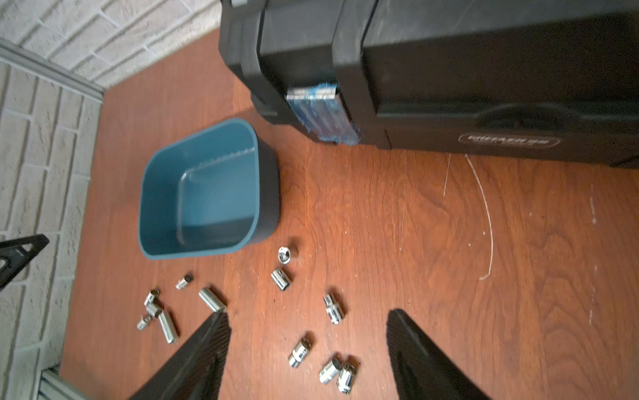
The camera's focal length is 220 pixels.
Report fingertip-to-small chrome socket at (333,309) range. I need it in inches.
7.0 inches

